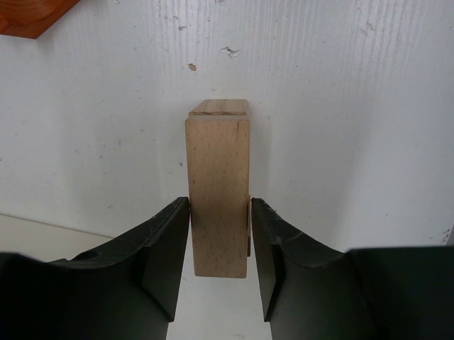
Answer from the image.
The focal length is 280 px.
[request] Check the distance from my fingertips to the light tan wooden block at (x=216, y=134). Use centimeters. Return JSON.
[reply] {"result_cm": 4.1}
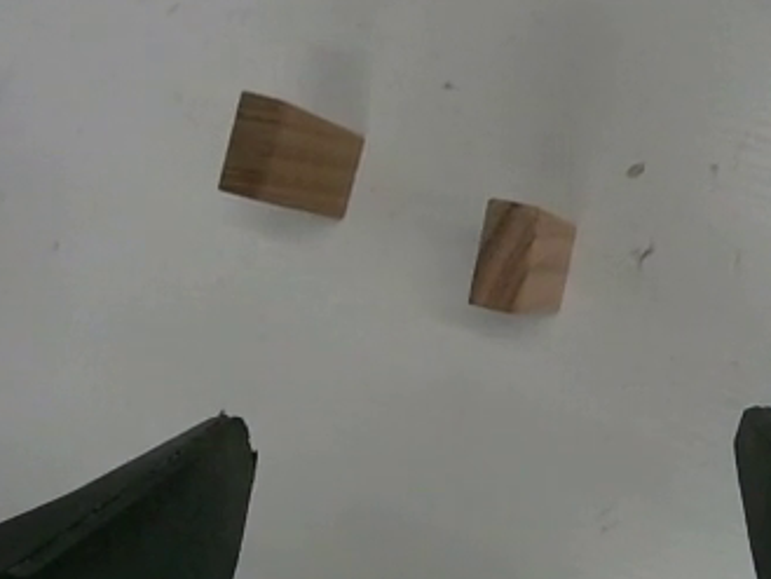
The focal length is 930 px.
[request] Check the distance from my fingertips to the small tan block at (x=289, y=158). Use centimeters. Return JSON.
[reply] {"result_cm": 15.4}
